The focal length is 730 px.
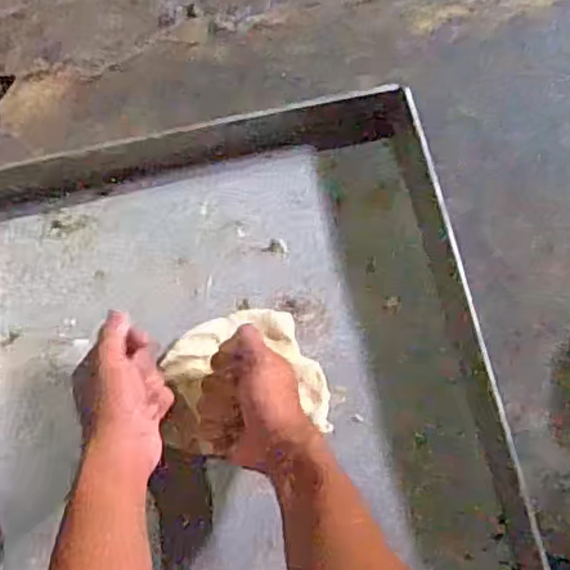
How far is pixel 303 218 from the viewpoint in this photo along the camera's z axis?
68.4cm

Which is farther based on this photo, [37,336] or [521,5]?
[521,5]

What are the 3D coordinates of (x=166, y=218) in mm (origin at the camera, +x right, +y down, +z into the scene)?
(-110, -62, 680)

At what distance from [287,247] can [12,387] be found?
0.28 metres

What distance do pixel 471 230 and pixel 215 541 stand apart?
36.8cm

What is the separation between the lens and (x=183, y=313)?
0.67 meters

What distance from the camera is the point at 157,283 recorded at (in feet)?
2.21

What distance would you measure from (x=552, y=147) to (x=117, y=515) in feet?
1.72

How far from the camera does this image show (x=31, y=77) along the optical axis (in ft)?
2.26

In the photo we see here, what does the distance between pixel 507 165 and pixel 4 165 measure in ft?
1.55

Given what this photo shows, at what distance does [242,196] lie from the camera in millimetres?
683

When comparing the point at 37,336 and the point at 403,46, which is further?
the point at 403,46

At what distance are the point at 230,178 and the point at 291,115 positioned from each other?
80 millimetres

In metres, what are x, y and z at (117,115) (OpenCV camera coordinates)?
(-0.158, -0.160, 0.687)

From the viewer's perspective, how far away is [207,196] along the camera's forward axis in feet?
2.24

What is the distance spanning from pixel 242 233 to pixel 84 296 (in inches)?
6.11

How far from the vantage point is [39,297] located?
0.66m

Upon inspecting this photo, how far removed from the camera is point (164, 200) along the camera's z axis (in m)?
0.68

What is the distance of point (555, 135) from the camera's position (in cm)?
71.9

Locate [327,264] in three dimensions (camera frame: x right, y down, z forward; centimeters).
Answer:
(3.9, -1.9, 68.4)
